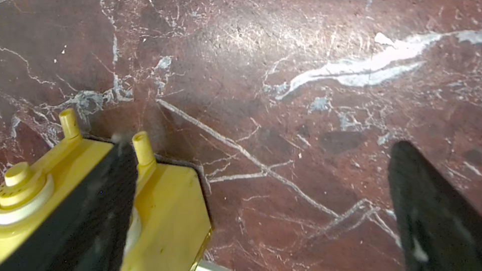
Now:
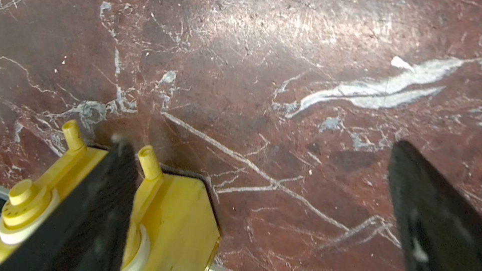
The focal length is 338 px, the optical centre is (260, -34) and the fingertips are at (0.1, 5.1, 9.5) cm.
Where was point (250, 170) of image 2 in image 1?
[242, 156]
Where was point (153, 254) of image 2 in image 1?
[143, 236]
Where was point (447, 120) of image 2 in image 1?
[429, 95]
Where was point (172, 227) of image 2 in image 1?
[164, 211]
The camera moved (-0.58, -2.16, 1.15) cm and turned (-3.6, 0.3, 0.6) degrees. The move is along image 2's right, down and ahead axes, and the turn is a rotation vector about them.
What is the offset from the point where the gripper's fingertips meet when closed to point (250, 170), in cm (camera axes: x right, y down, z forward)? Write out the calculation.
Match in image 1: (242, 156)
Lens distortion: small
Corrected for the turn = (242, 156) rotated by (3.6, -0.3, -0.6) degrees = (243, 129)
Parallax in y = 129 - 170 = -41 px
Pixels from centre = 129 - (-34) = 163 px
Depth = (focal length * move down - pixels from centre * move ahead) / parallax = (338 * (-2.16) - 163 * 1.15) / (-41) = (-730.08 - 187.45) / (-41) = -917.53 / (-41) = 22.4 cm
Right of the camera ≈ -0.6 cm
Down from the camera ≈ 12.6 cm
From the fingertips = (right, down, depth) - fingertips = (-0.6, 12.6, 22.4) - (0.1, 5.1, 9.5) = (-0.7, 7.5, 12.9) cm
Would the fingertips close on that exact spot? no
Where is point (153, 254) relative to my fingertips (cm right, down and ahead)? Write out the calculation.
Match in image 1: (143, 236)
Lens distortion: small
Corrected for the turn = (143, 236) rotated by (3.6, -0.3, -0.6) degrees = (149, 204)
Parallax in y = 204 - 254 = -50 px
Pixels from centre = 204 - (-34) = 238 px
Depth = (focal length * move down - pixels from centre * move ahead) / parallax = (338 * (-2.16) - 238 * 1.15) / (-50) = (-730.08 - 273.7) / (-50) = -1003.78 / (-50) = 20.1 cm
Right of the camera ≈ -6.3 cm
Down from the camera ≈ 16.1 cm
From the fingertips = (right, down, depth) - fingertips = (-6.3, 16.1, 20.1) - (0.1, 5.1, 9.5) = (-6.4, 11.0, 10.6) cm
Would the fingertips close on that exact spot? no
